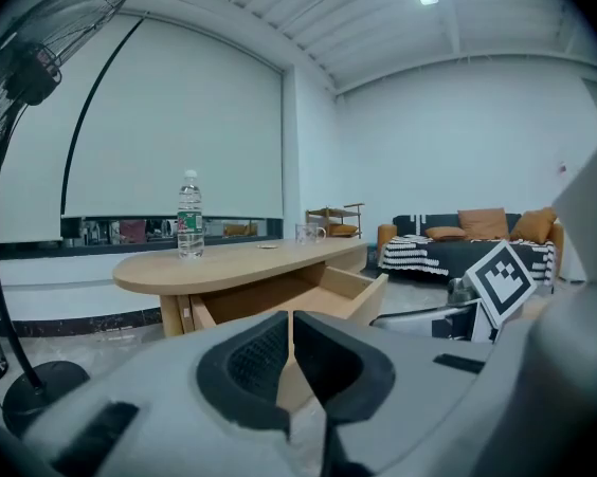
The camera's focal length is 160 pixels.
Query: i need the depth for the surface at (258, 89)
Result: 132.1 centimeters
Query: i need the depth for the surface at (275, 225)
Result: 175.1 centimeters
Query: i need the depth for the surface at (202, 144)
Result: 99.6 centimeters
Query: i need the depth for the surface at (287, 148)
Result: 158.1 centimeters
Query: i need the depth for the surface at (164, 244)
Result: 95.6 centimeters
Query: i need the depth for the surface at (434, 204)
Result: 159.0 centimeters
